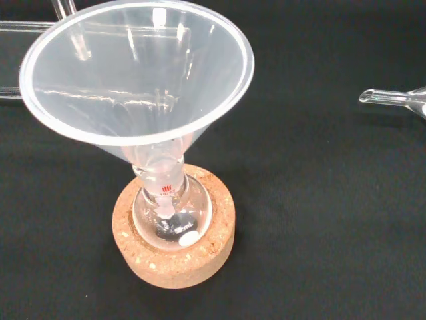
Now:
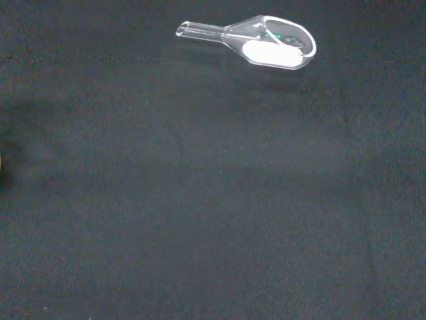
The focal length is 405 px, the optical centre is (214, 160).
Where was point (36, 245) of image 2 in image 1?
[282, 299]
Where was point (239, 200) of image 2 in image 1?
out of view
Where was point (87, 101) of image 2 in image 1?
[291, 165]
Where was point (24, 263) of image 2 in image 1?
[276, 315]
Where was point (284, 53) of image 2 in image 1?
out of view
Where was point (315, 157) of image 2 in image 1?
out of view
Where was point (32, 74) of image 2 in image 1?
[240, 143]
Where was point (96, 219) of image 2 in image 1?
[327, 275]
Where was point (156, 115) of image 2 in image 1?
[356, 176]
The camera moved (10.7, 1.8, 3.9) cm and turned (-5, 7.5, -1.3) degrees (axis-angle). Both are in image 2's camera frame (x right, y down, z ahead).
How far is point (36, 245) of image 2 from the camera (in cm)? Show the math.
In image 1: (282, 299)
Lens distortion: small
Corrected for the turn = (282, 299) rotated by (5, -7.5, 1.3) degrees = (225, 260)
Parallax in x = 225 - 36 = 189 px
Pixels from centre = 225 - 214 = 11 px
Depth = (focal length · move right - pixels from centre · move ahead) / parallax = (405 · 10.7 - 11 · 3.9) / 189 = (4333.5 - 42.9) / 189 = 4290.6 / 189 = 22.7 cm
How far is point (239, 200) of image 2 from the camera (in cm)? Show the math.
In image 1: out of view, so can't triangulate
Estimated depth ≈ 25.8 cm
